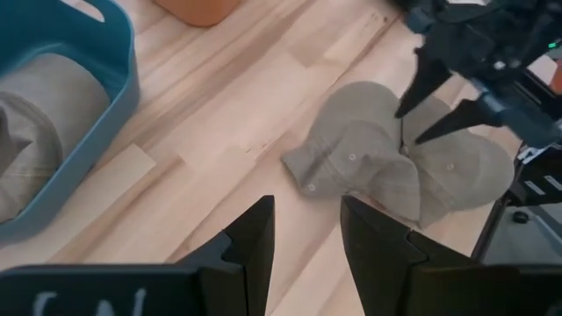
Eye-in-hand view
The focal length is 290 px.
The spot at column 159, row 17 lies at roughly 16.8 in from the camera.
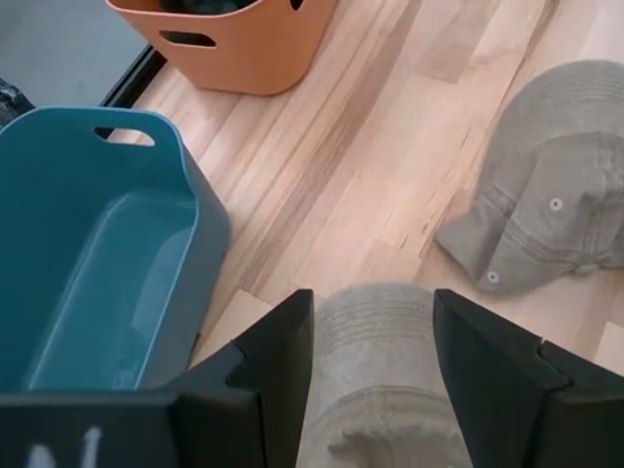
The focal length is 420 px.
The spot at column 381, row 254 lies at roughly 14.0 in from the camera.
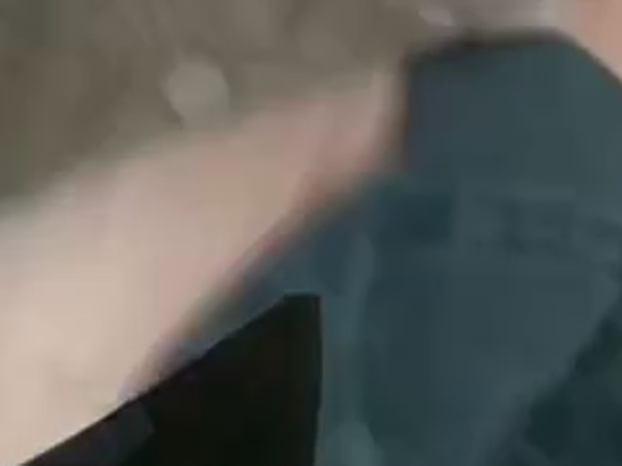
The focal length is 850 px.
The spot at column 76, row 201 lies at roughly 8.9 in from the camera.
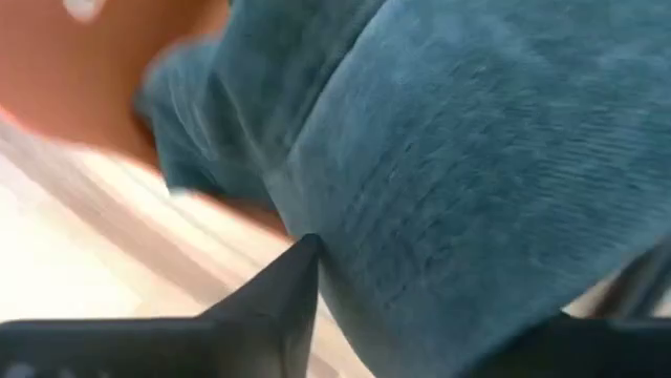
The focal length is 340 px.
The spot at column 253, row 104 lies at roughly 4.6 in from the camera.
